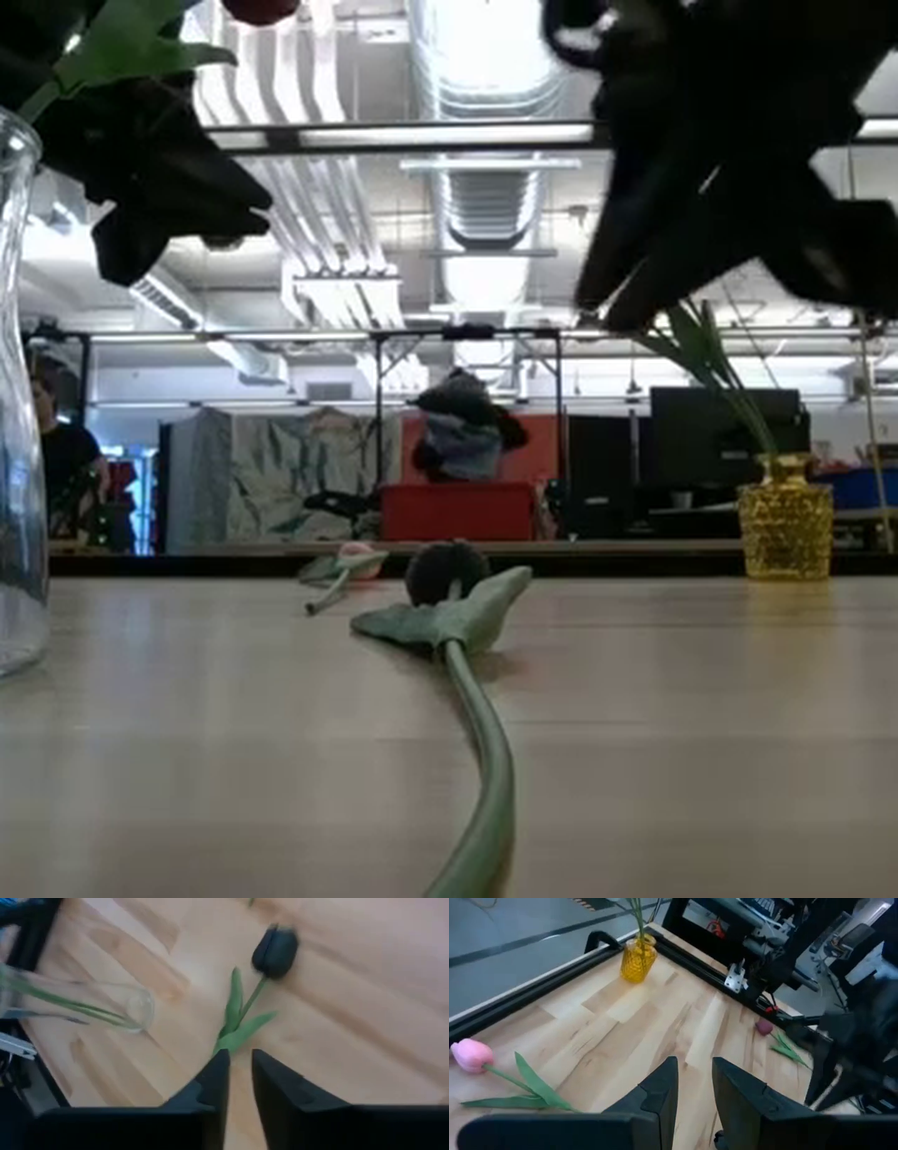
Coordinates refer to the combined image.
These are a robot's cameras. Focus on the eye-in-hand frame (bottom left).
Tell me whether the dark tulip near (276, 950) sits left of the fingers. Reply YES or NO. NO
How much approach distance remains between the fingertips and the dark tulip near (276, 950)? 0.097 m
